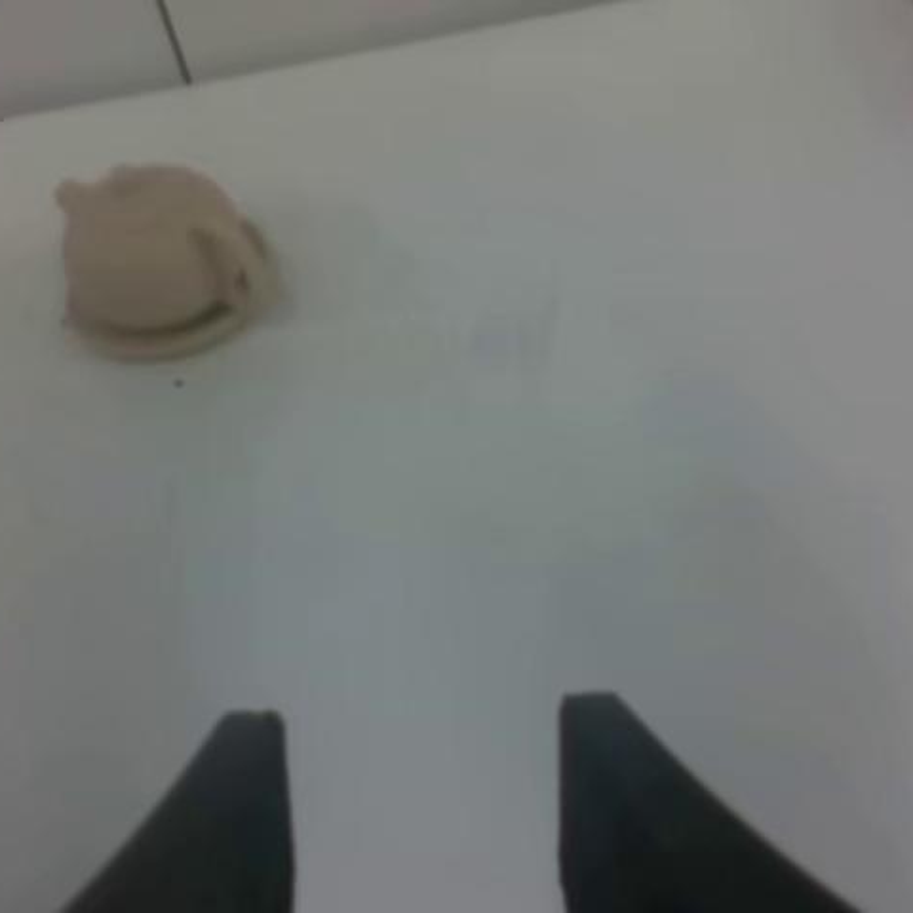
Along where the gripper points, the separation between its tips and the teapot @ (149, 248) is 42.1 cm.
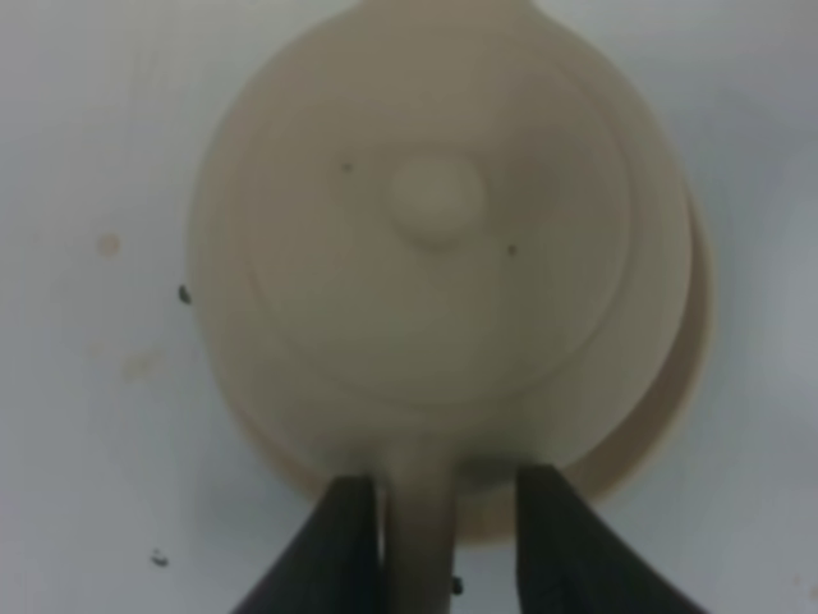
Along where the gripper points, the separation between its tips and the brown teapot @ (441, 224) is 2.5 cm.
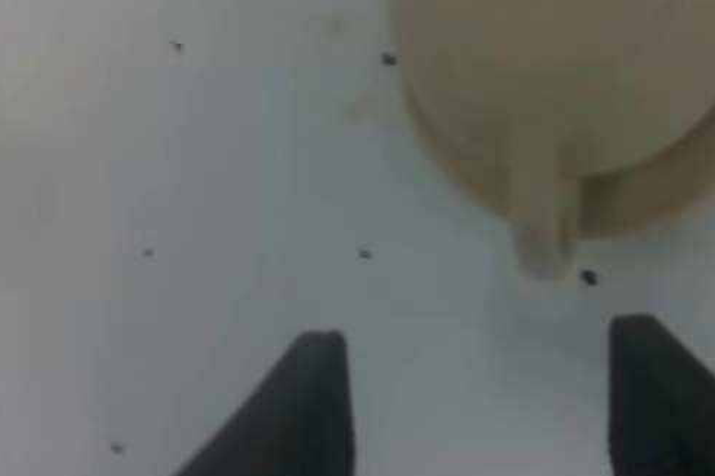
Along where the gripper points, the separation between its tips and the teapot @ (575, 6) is 10.0 cm.
